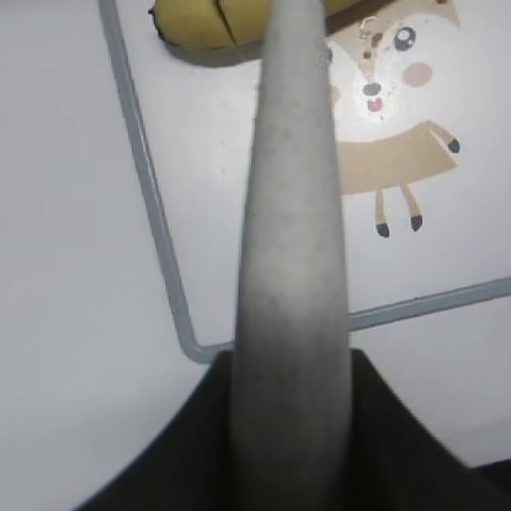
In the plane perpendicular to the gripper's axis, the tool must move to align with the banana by 35 mm left and 62 mm up.
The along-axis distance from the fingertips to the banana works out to 175 mm.
